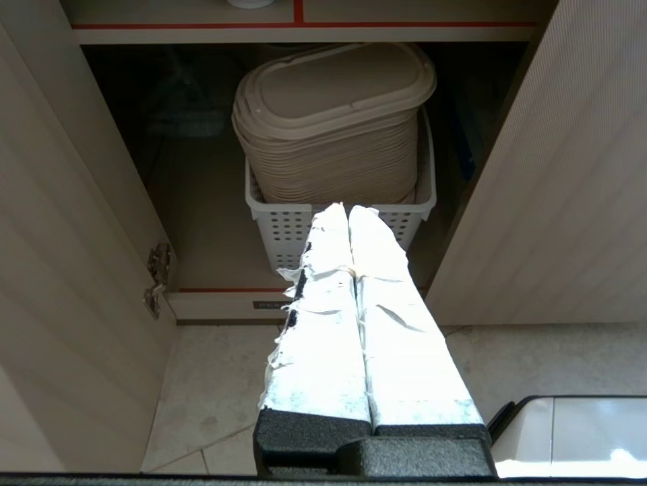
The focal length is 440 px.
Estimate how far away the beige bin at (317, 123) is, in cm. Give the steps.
Physical size ≈ 23.0 cm
Endpoints: (233, 123), (416, 123)
Size in pixels = 416 - 233 = 183 px
Depth = focal length × physical size / size in pixels = 440 × 23.0 / 183 = 55.3 cm
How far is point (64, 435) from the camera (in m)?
0.43
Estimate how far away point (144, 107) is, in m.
0.95
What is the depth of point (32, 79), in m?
0.36
